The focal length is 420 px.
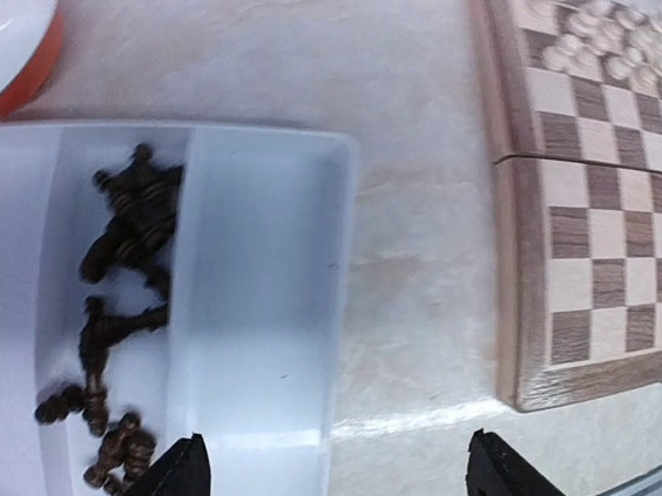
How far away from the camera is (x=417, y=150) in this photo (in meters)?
0.233

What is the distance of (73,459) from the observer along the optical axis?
201mm

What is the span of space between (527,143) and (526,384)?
0.440ft

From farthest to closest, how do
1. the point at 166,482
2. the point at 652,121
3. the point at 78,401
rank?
the point at 652,121, the point at 78,401, the point at 166,482

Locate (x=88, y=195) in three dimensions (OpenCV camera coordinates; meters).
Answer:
(-0.142, -0.031, 0.214)

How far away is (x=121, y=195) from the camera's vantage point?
0.669ft

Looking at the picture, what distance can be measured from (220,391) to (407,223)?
14.0cm

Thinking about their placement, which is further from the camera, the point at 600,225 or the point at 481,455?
the point at 600,225

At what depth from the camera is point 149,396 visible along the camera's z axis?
20.9 cm

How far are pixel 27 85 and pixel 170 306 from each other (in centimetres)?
16.0

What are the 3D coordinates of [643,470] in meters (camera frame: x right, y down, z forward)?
(0.249, 0.177, 0.230)

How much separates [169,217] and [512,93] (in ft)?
0.672

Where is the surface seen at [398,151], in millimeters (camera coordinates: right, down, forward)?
(39, -55, 232)

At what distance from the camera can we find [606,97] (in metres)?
0.221

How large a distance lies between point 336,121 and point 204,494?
0.651 feet

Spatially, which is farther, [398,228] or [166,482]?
[398,228]

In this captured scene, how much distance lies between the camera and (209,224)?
0.219 m

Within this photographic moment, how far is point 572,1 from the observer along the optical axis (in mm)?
227

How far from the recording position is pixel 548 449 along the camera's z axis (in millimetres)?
225

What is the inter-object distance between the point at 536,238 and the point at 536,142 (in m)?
0.056

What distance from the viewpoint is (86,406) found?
0.198 m

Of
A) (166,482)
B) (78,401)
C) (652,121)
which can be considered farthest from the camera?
(652,121)
